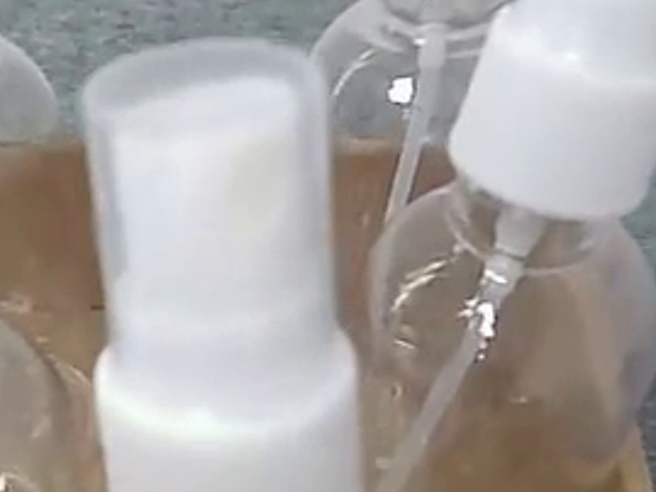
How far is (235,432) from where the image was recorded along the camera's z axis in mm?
92

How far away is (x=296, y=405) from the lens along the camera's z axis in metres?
0.093

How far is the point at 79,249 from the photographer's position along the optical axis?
0.244 metres

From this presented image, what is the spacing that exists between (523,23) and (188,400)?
61 millimetres

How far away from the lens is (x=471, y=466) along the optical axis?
16.5cm

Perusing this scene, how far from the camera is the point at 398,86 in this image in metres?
0.183

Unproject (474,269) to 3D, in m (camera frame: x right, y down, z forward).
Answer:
(0.019, 0.003, 0.147)

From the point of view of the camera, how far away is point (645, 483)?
0.174m

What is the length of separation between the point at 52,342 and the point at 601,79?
0.523 ft

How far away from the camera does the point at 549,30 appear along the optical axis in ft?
0.408

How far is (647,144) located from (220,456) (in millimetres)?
63

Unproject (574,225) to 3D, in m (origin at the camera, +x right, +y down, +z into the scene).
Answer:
(0.029, -0.002, 0.136)

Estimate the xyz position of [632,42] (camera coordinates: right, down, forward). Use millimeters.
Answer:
(31, -21, 123)

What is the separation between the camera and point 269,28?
1.155ft

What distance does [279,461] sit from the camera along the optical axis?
94mm

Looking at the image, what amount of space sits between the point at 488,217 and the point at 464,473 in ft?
0.150

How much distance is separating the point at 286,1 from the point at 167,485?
286 mm
